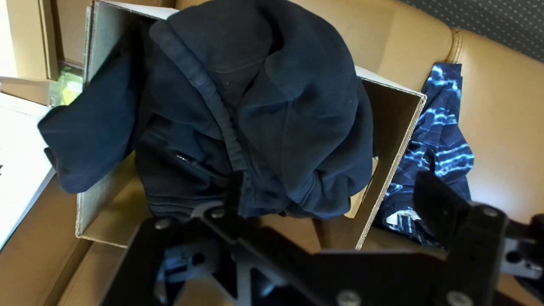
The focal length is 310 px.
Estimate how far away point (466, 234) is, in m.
0.10
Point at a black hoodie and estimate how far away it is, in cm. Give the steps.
Pixel: (255, 110)
Edges: (50, 113), (370, 107)
Span in the image = √((370 − 50)² + (113 − 107)²) = 320 px
True span ≈ 36.0 cm
Depth = focal length × true span / span in the image = 310 × 36.0 / 320 = 34.9 cm
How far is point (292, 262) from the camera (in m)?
0.08
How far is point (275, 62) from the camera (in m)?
0.28
